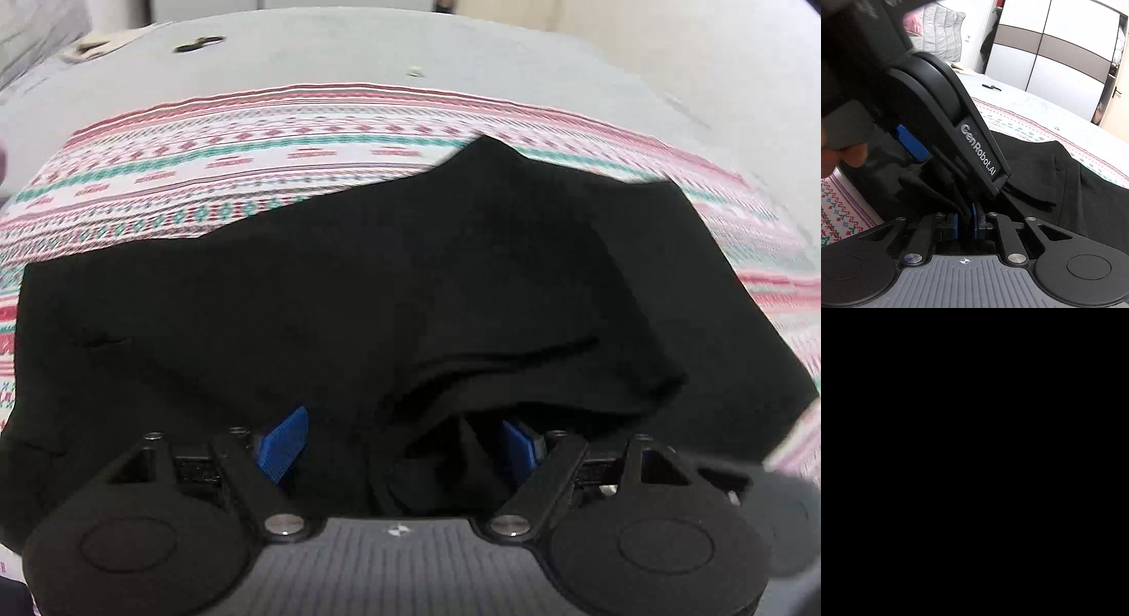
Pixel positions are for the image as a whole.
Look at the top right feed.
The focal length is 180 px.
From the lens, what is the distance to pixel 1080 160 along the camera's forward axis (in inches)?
13.87

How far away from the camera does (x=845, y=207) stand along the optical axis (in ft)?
0.395

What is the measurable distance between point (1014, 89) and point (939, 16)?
3.065 feet

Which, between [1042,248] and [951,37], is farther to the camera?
[951,37]

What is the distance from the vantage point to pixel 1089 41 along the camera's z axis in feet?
4.266

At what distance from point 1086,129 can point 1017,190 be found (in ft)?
2.446

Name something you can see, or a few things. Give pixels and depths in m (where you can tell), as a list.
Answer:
- pants [1084,189]
- door [1126,94]
- quilted grey cushion [939,30]: 1.243 m

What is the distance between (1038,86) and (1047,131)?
1.575 metres

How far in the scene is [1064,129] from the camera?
55.9 cm

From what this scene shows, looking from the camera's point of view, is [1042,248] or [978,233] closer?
[1042,248]

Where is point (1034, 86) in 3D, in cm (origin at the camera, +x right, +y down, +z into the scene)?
(67.3, -75.6, 181.6)

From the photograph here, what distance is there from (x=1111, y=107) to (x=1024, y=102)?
5.701 ft

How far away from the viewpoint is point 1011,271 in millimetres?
48

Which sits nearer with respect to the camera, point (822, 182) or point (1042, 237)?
point (1042, 237)

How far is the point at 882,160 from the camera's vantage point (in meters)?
0.175

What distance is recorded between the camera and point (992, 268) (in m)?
0.049

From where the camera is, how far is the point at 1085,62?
141.9cm

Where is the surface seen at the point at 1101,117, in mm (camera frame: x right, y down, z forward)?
(1365, -408, 1537)
